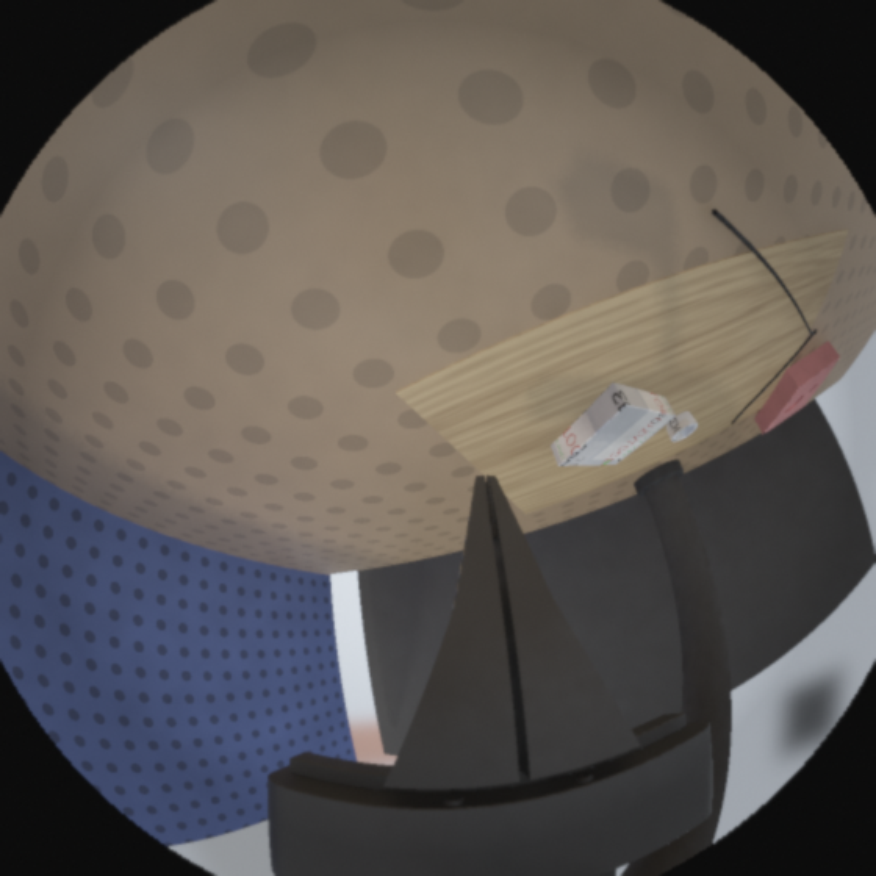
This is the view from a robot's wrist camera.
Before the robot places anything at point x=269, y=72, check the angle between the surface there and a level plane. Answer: 0°
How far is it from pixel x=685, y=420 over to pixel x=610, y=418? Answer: 14.0 cm
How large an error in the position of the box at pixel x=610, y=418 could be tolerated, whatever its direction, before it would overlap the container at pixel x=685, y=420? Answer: 5.6 cm
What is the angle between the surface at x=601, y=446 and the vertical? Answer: 90°
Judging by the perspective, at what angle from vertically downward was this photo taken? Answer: 58°
